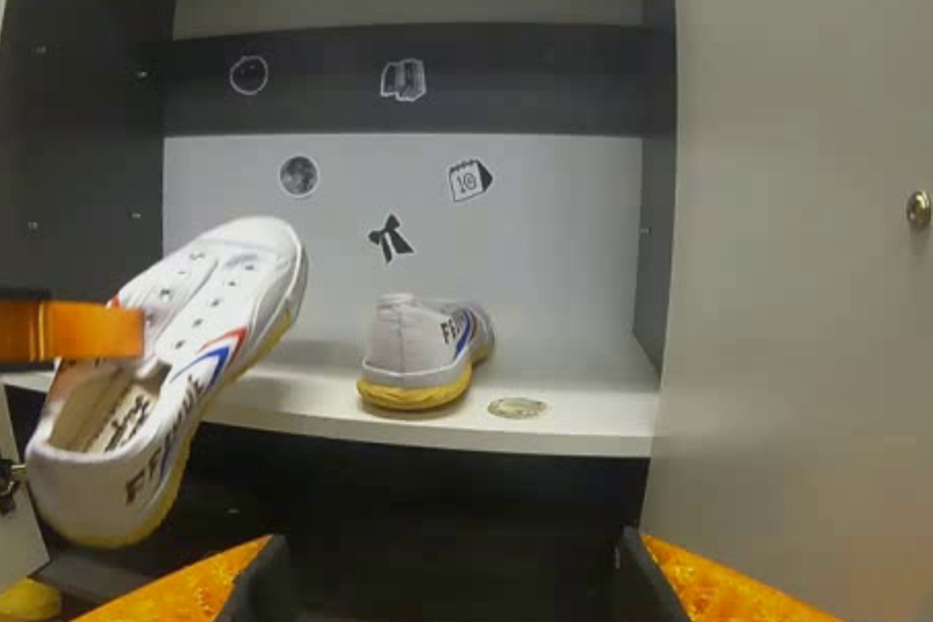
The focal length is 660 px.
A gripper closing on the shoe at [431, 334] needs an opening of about 73 millimeters.
